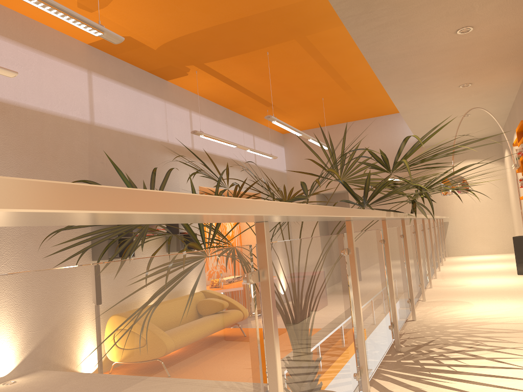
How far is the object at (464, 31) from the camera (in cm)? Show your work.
Edges: (456, 32), (473, 28)
True size ≈ 16.2 cm
Size in the image = sqrt((473 - 456)^2 + (32 - 28)^2) = 17 px
Focal length ≈ 450 px
Distance from the camera = focal length * true size / size in the image = 450 * 16.2 / 17 = 428.8 cm
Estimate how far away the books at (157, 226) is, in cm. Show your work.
Edges: (149, 226), (165, 226)
True size ≈ 23.1 cm
Size in the image = 165 - 149 = 16 px
Distance from the camera = focal length * true size / size in the image = 450 * 23.1 / 16 = 649.7 cm
